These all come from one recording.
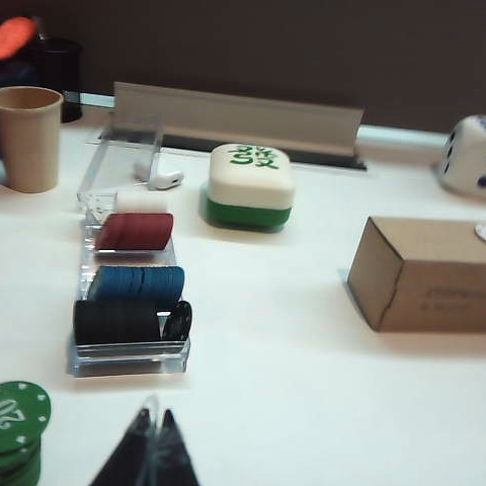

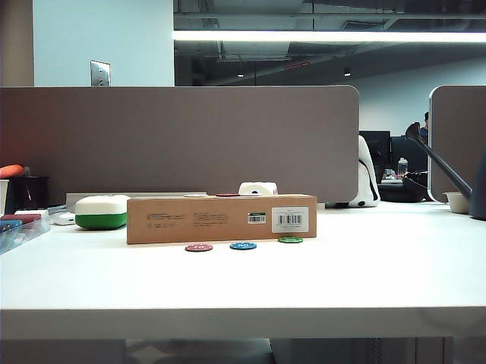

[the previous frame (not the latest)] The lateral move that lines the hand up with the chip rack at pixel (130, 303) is 36 millimetres to the left.
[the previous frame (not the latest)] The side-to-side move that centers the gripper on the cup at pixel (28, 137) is 160 millimetres to the left.
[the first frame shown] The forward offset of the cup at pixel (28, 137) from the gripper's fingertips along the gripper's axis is 375 millimetres.
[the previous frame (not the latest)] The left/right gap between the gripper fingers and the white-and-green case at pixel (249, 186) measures 54 millimetres to the right.
